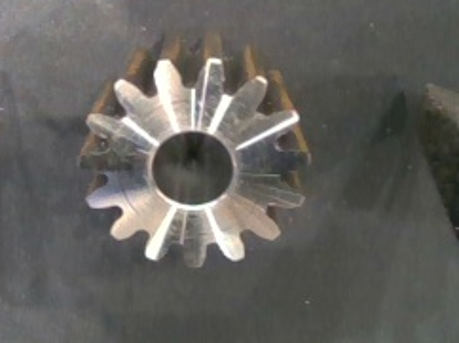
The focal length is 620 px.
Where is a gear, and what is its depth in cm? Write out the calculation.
Position in the image: (226, 160)
Opposite edges: (90, 167), (302, 136)
Size in the image = sqrt((302 - 90)^2 + (167 - 136)^2) = 214 px
Real size ≈ 3.8 cm
Distance = focal length * real size / size in the image = 620 * 3.8 / 214 = 11.0 cm
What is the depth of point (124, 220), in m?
0.114
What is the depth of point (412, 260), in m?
0.143
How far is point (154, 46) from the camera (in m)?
0.129
